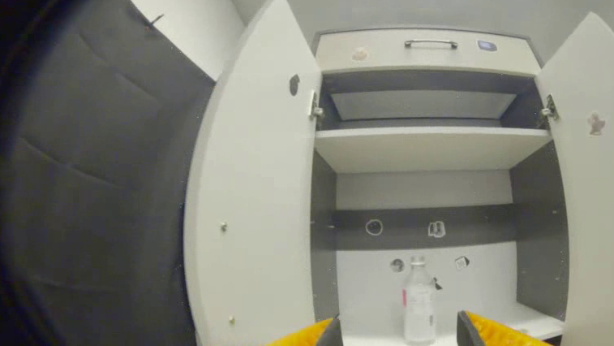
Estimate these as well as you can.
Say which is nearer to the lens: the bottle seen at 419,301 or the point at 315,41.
Comparing the bottle seen at 419,301 and the point at 315,41, the smaller distance from the camera belongs to the bottle seen at 419,301.
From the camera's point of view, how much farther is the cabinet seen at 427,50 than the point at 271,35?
The difference in camera distance, the cabinet seen at 427,50 minus the point at 271,35, is 6.1in.
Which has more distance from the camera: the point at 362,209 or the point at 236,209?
From the camera's viewpoint, the farther of the point at 236,209 and the point at 362,209 is the point at 362,209.
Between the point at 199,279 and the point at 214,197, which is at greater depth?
Of the point at 199,279 and the point at 214,197, the one sitting further away is the point at 214,197.
